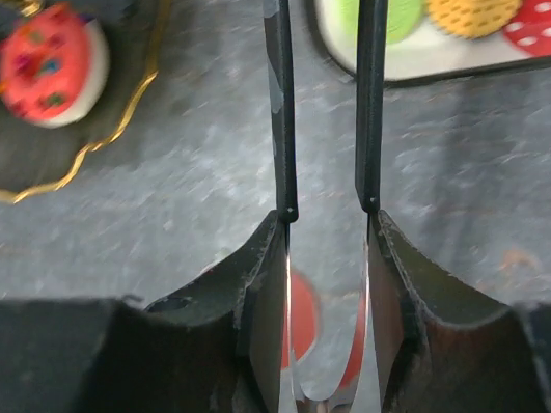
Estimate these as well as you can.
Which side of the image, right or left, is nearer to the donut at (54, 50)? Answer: left
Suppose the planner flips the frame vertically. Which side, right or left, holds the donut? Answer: left
